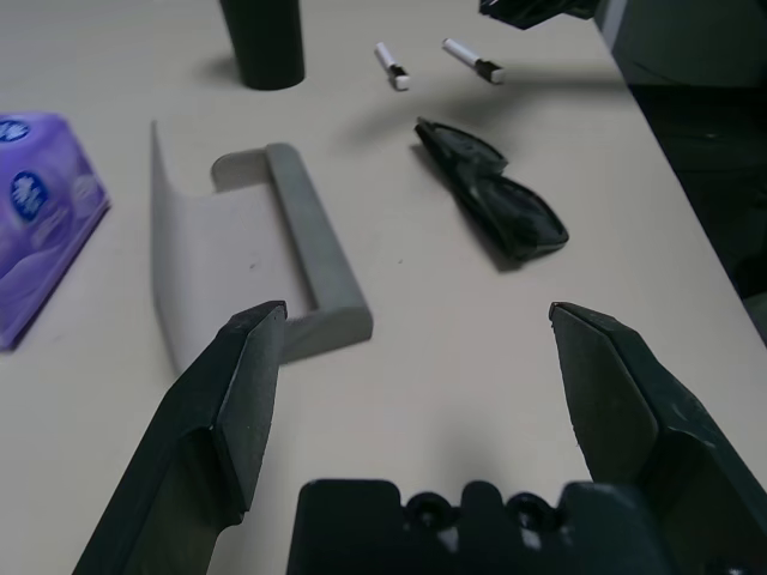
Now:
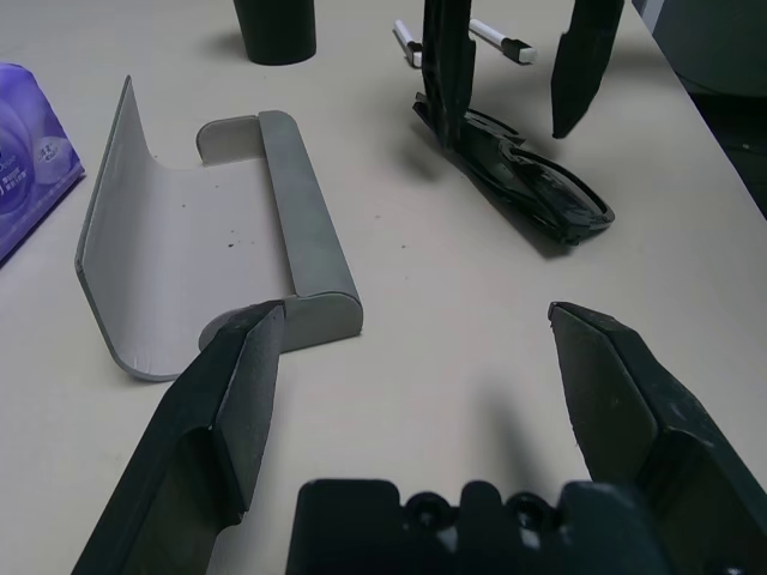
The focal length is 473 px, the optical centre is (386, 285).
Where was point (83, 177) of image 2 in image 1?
[109, 208]
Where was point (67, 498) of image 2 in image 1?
hidden
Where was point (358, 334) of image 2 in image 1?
[369, 340]
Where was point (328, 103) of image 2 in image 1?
[323, 128]
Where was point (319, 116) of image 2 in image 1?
[315, 141]
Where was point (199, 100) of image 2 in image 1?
[203, 127]
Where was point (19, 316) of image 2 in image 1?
[77, 336]
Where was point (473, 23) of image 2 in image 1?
[449, 42]
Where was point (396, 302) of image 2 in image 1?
[397, 310]
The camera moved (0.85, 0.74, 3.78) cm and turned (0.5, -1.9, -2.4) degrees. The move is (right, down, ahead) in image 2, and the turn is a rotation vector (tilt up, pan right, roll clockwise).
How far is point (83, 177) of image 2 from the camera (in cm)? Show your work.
Same point in image 1: (109, 208)
Lens distortion: small
Without the rotation = (109, 208) rotated by (-0.5, 1.9, 2.4) degrees = (133, 203)
Disparity in x = 133 - 83 = 50 px
Pixels from centre = 133 - 386 = -253 px
Depth = (focal length * move right - pixels from centre * move ahead) / disparity = (473 * 0.85 - (-253) * 3.78) / 50 = (402.05 - (-956.34)) / 50 = 1358.39 / 50 = 27.2 cm
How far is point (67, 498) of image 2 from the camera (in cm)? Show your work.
Same point in image 1: hidden, so can't triangulate
Depth by eye ≈ 13.7 cm
